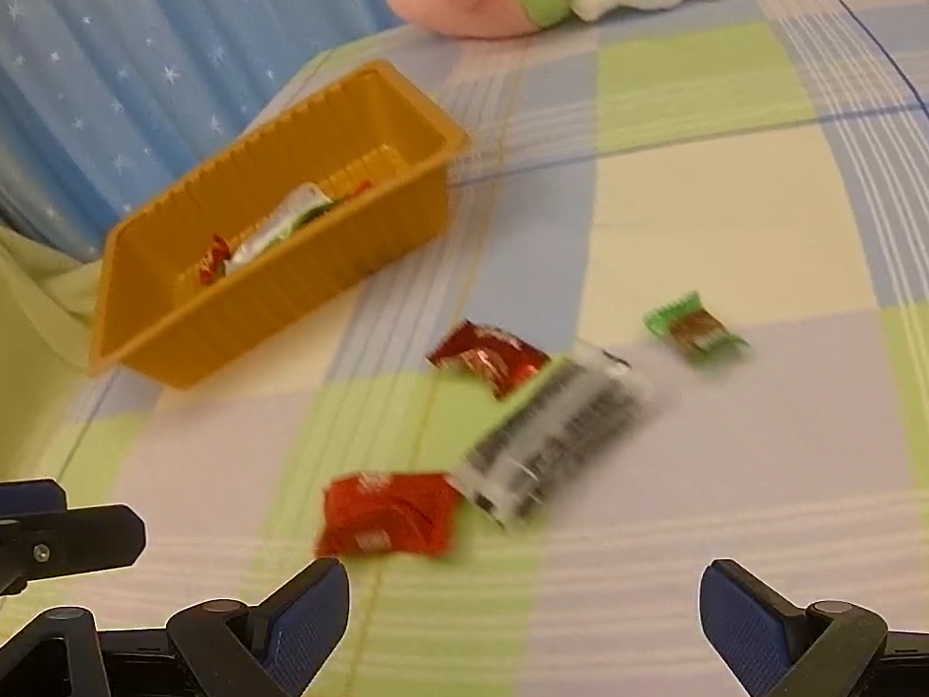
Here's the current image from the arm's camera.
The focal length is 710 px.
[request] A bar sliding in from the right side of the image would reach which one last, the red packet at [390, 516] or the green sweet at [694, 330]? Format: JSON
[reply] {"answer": "the red packet"}
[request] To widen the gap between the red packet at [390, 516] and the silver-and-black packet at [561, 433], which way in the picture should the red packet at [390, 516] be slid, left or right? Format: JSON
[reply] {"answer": "left"}
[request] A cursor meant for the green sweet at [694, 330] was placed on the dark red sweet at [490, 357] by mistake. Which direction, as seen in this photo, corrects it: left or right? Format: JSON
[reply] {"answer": "right"}
